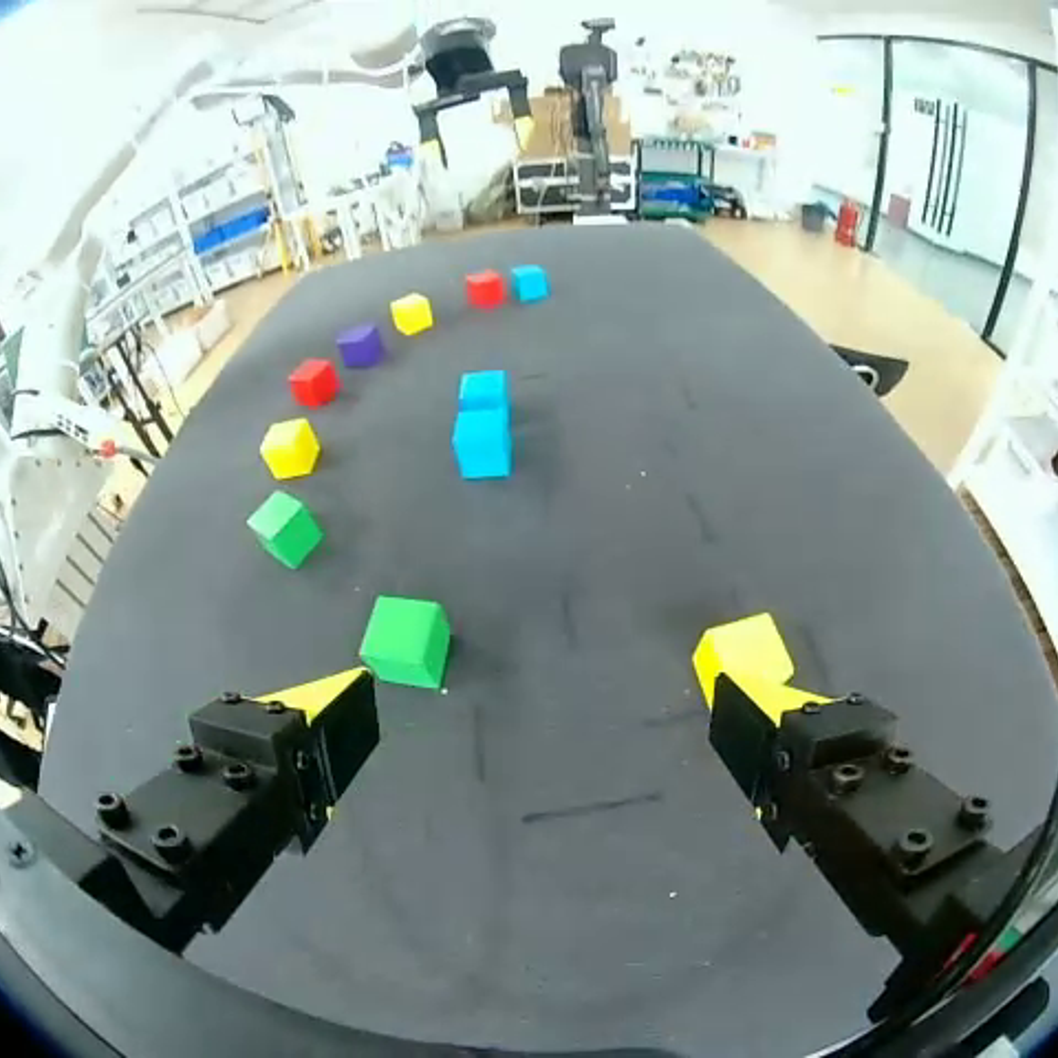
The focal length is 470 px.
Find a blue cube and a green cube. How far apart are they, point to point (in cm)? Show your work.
Blue cube: at (486, 428), depth ≈ 27.3 cm
Green cube: at (289, 530), depth ≈ 23.3 cm
Gap in the image plane ≈ 12.5 cm
Depth gap = 27.3 - 23.3 = 4.0 cm
Straight-line distance = sqrt(gap in the image plane^2 + depth gap^2) = sqrt(12.5^2 + 4.0^2) = 13.1 cm
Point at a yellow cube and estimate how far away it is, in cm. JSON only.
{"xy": [289, 446], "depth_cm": 28.0}
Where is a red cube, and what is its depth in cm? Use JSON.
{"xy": [314, 380], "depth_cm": 34.1}
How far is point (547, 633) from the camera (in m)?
0.215
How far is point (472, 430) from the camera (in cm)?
27.2
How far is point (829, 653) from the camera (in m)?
0.194
